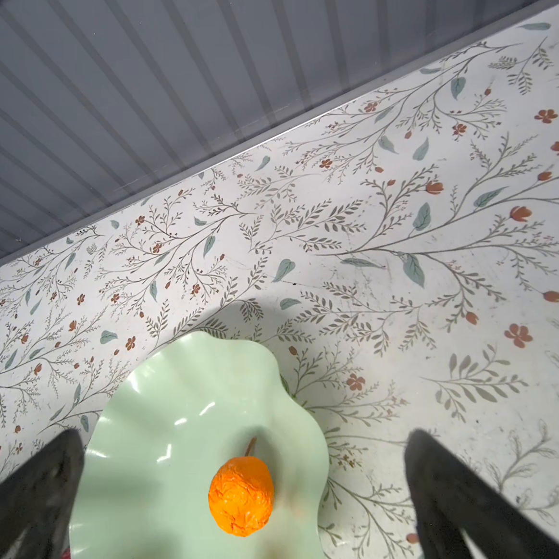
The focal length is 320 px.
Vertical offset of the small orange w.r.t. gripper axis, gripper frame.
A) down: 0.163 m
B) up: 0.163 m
A

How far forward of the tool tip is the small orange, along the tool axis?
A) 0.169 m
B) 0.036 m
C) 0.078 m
C

